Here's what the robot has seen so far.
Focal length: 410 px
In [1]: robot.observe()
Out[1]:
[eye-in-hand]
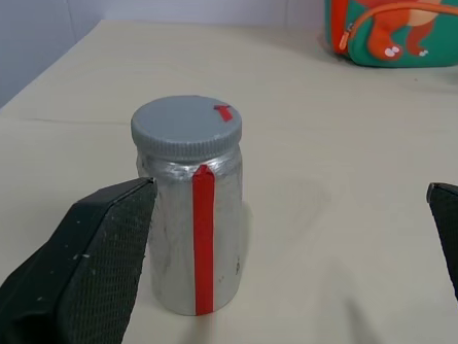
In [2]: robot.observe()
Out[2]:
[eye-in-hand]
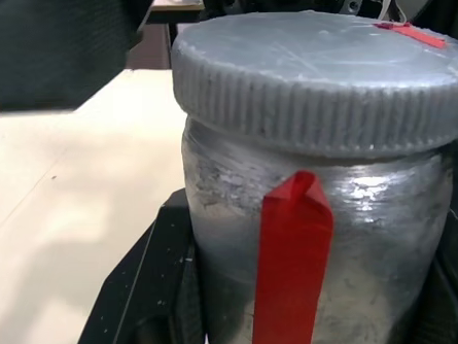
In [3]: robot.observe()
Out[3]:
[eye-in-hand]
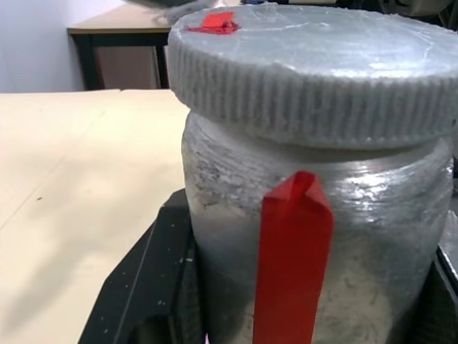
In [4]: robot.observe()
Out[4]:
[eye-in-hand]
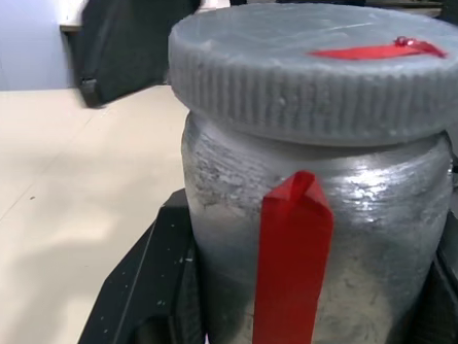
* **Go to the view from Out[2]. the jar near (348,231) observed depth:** 6 centimetres
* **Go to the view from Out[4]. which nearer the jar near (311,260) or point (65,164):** the jar near (311,260)
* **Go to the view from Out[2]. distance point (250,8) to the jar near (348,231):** 8 centimetres
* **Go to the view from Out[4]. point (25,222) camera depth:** 39 centimetres
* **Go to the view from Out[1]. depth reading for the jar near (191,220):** 19 centimetres
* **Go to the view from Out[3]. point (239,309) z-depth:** 7 centimetres
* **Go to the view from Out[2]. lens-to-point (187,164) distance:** 7 centimetres
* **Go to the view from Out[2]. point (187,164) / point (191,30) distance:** 2 centimetres
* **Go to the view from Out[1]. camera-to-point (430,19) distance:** 54 centimetres
